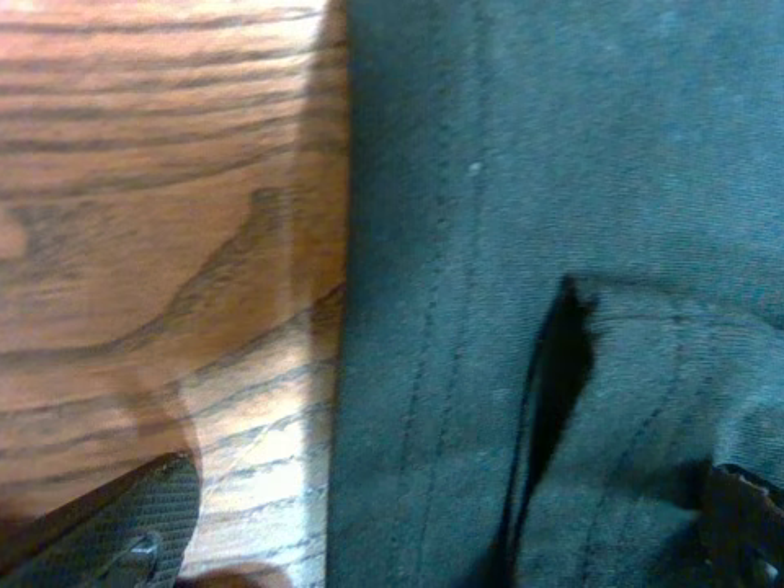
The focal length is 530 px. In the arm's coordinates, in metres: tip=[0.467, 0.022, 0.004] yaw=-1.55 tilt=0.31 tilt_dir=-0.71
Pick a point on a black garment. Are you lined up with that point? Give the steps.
Black garment: pixel (699, 154)
Where the gripper would land: (440, 462)
Offset right in the picture ~ 0.051 m
Offset up in the picture ~ 0.058 m
Picture right, in the arm's axes = (cos(yaw), sin(yaw)) = (cos(-1.55), sin(-1.55)) = (0.021, -1.000)
Picture up, in the arm's axes = (-sin(yaw), cos(yaw)) = (1.000, 0.021)
Move = offset right * picture right + offset up * picture up = 0.051 * (0.021, -1.000) + 0.058 * (1.000, 0.021) = (0.059, -0.050) m
New position = tip + move = (0.467, 0.022) + (0.059, -0.050) = (0.526, -0.028) m
Length of the move = sqrt(0.059**2 + (-0.050)**2) = 0.077 m
Lined up (within 0.02 m)? 0.077 >= 0.02, so no
